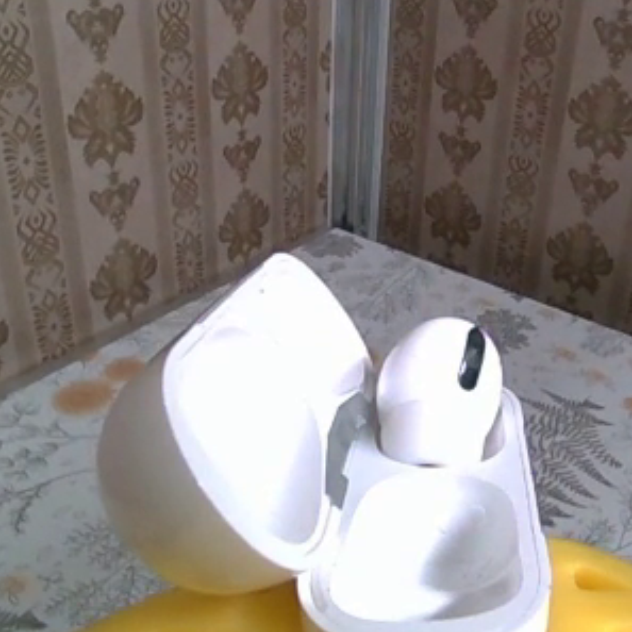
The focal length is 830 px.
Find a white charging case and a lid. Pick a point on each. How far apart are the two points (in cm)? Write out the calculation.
White charging case: pixel (422, 622), depth ≈ 6.4 cm
Lid: pixel (220, 450), depth ≈ 6.4 cm
Gap across the image ≈ 2.0 cm
Depth gap = 6.4 - 6.4 = 0.0 cm
Straight-line distance = sqrt(gap across the image^2 + depth gap^2) = sqrt(2.0^2 + 0.0^2) = 2.0 cm
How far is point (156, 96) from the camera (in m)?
0.658
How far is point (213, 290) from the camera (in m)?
0.733
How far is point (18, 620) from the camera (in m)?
0.419
